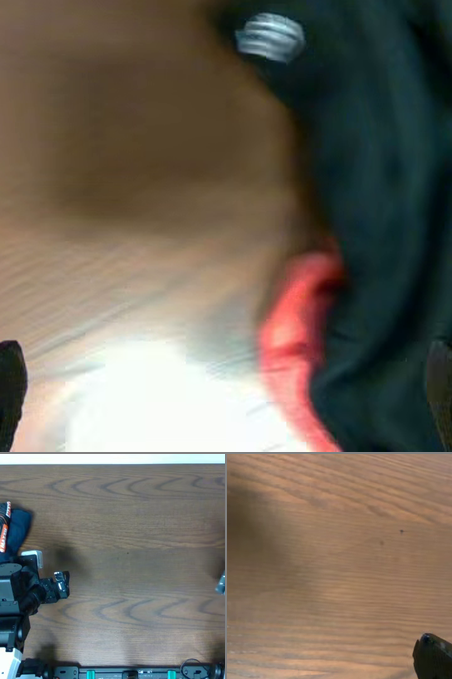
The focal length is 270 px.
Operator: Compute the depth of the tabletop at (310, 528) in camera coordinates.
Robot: 30.1 centimeters from the camera.
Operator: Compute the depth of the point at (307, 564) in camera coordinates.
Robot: 28.9 centimeters from the camera.
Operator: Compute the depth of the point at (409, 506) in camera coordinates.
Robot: 38.3 centimeters from the camera.
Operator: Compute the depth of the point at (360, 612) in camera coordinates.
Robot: 30.6 centimeters from the camera.
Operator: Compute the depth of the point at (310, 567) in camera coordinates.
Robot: 28.9 centimeters from the camera.
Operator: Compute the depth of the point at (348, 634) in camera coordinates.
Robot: 29.2 centimeters from the camera.
